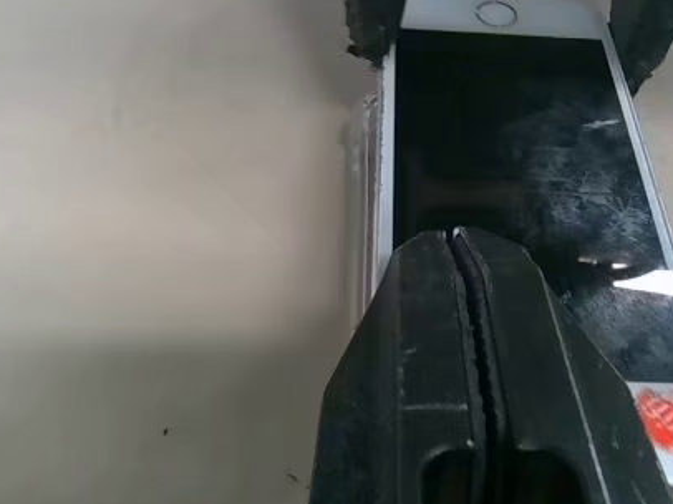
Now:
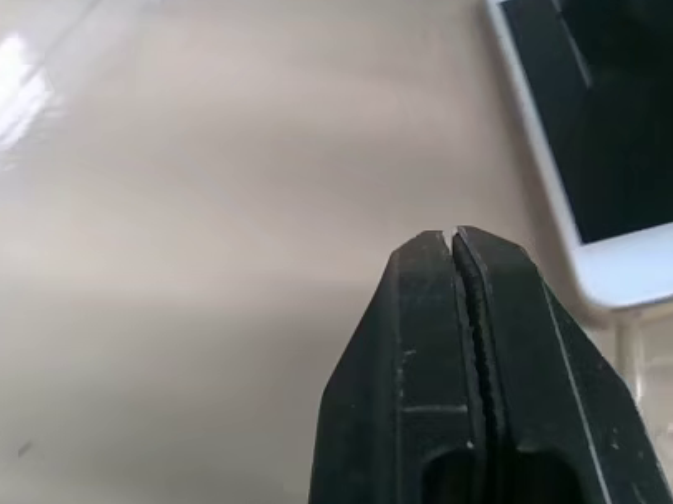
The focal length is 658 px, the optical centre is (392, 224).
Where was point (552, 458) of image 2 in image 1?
on the gripper
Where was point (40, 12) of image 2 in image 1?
out of view
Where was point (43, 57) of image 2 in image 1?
out of view
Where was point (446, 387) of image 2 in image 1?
on the gripper
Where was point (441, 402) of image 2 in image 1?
on the gripper
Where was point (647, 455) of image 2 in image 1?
on the gripper
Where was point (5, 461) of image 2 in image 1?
out of view
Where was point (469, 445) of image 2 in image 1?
on the gripper
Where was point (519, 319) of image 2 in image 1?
on the gripper
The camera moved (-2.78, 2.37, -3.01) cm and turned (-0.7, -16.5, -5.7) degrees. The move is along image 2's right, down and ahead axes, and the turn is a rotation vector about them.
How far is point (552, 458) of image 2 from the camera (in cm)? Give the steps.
Match in image 1: it moves with the camera, so can't triangulate
Depth by eye ≈ 5.7 cm
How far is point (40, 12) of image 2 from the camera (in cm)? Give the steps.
Match in image 1: out of view, so can't triangulate
Depth by eye ≈ 21.9 cm
